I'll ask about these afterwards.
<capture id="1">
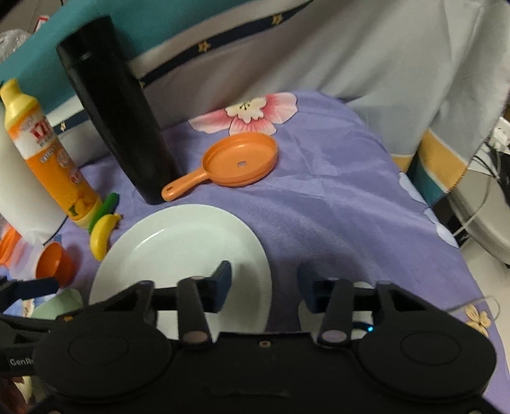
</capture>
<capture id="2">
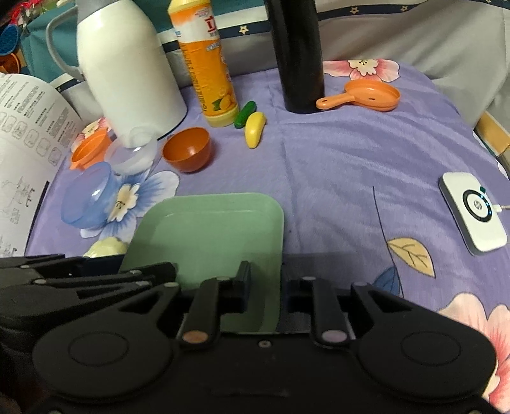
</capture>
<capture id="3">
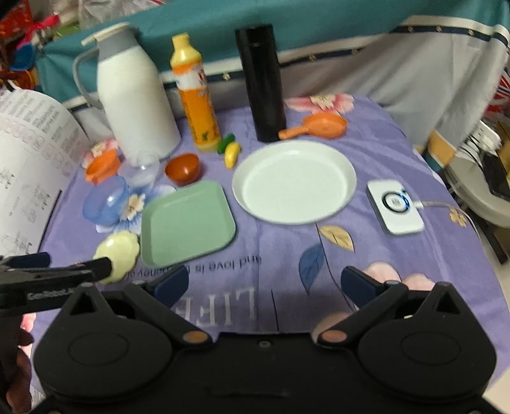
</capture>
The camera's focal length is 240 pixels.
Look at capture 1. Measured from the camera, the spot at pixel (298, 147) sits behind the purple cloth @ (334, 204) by 68 mm.
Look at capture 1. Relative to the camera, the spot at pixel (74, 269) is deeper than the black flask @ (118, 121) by 38 mm.
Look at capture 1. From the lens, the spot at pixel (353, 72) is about 316 mm away.
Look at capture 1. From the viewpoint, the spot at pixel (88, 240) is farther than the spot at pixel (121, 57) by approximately 94 mm.
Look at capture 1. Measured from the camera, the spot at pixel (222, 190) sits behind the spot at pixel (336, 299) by 179 mm.
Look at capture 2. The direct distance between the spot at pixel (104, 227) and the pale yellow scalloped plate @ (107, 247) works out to 47 mm.
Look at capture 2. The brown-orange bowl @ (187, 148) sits 296 mm from the camera.
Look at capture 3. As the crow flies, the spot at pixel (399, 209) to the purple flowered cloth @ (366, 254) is 82 mm.
